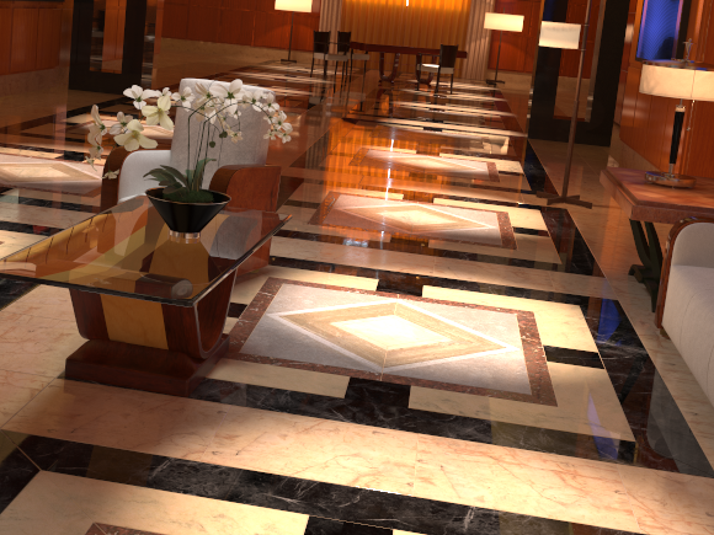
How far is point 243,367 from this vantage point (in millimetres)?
4296

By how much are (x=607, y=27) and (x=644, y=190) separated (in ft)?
25.5

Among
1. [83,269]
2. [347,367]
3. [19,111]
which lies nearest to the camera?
[83,269]

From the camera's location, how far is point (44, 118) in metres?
10.8

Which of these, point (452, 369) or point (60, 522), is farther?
point (452, 369)

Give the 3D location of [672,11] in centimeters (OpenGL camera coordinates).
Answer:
(266, 217, -932)

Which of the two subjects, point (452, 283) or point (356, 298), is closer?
point (356, 298)

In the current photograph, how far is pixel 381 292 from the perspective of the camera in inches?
222

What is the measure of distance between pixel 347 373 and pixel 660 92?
2.63 meters

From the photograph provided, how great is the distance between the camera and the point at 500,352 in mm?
4874

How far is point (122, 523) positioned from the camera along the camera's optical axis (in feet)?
9.78

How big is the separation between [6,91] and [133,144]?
9.12 meters

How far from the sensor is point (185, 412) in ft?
12.4

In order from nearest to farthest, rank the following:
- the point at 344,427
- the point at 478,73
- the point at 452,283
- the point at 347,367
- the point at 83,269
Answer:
the point at 83,269 → the point at 344,427 → the point at 347,367 → the point at 452,283 → the point at 478,73

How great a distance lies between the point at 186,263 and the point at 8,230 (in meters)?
2.64

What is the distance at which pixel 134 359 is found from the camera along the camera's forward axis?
158 inches

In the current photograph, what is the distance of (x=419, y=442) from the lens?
12.4 ft

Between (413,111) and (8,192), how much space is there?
364 inches

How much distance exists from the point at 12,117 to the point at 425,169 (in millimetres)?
4179

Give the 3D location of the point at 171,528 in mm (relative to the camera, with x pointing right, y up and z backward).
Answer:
(-501, -701, -2991)

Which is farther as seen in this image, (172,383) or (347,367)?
(347,367)

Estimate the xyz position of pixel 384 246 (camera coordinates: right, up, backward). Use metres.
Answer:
(0.17, 0.13, -6.69)

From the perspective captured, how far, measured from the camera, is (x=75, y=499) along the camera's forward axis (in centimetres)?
307
